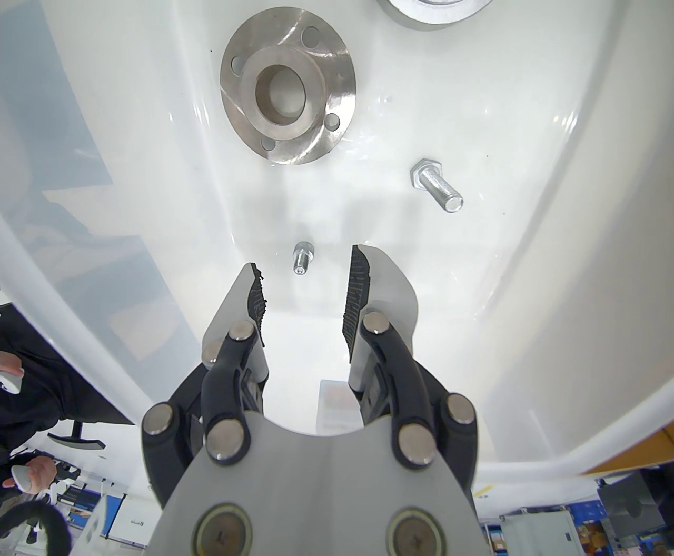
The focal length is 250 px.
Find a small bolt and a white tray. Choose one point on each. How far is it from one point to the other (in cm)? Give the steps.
Small bolt: at (299, 259), depth ≈ 15.1 cm
White tray: at (533, 274), depth ≈ 15.5 cm
Gap across the image ≈ 15.0 cm
Depth gap = 15.5 − 15.1 = 0.4 cm
Distance = √(gap across the image² + depth gap²) = √(15.0² + 0.4²) = 15.0 cm
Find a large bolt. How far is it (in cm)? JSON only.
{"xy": [435, 185], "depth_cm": 10.4}
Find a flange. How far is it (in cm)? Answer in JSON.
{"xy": [288, 98], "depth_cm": 9.6}
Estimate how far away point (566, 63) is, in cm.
9.1
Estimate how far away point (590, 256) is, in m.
0.142
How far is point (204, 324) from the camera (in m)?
0.211
